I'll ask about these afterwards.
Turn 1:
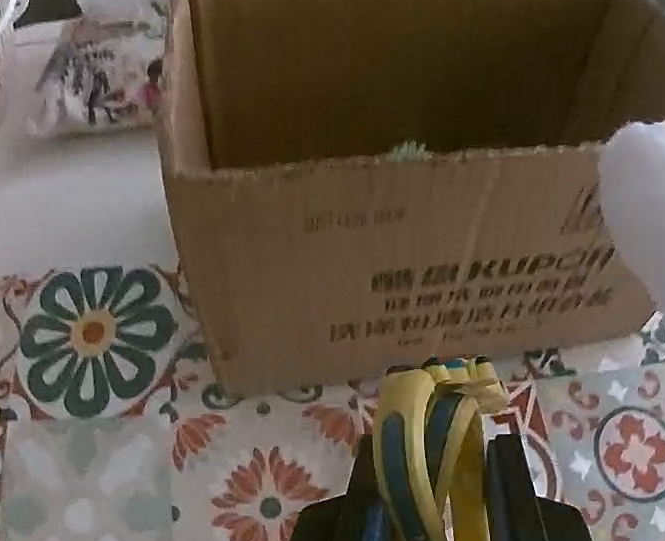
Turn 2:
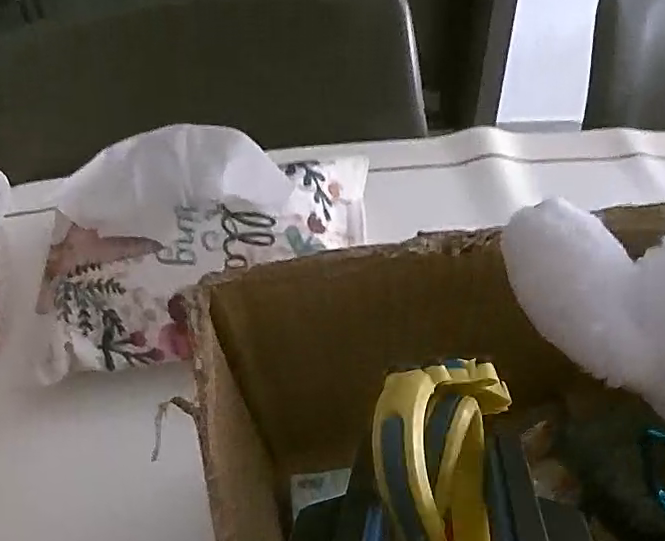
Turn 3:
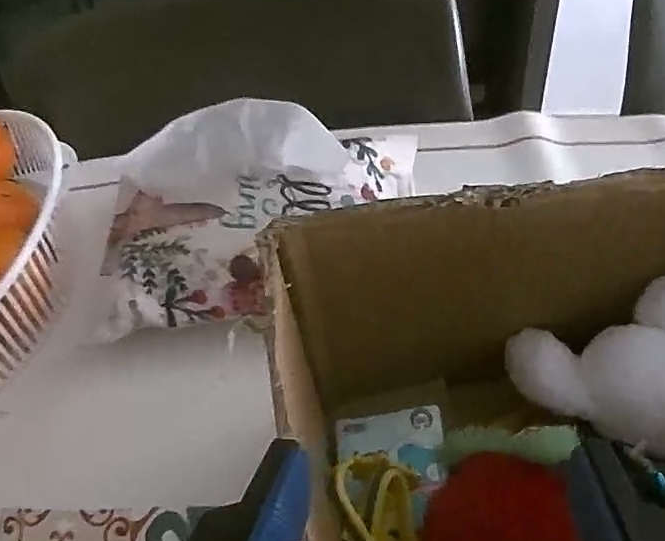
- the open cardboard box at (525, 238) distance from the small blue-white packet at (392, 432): 11.2 centimeters
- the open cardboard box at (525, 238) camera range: 24.2 centimeters
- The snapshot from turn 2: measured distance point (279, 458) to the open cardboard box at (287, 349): 8.9 centimeters
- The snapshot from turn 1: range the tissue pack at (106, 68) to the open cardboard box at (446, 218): 28.5 centimeters
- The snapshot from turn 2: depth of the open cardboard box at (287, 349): 23.1 centimeters
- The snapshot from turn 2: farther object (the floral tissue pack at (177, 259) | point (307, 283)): the floral tissue pack at (177, 259)
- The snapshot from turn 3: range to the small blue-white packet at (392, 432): 28.4 centimeters
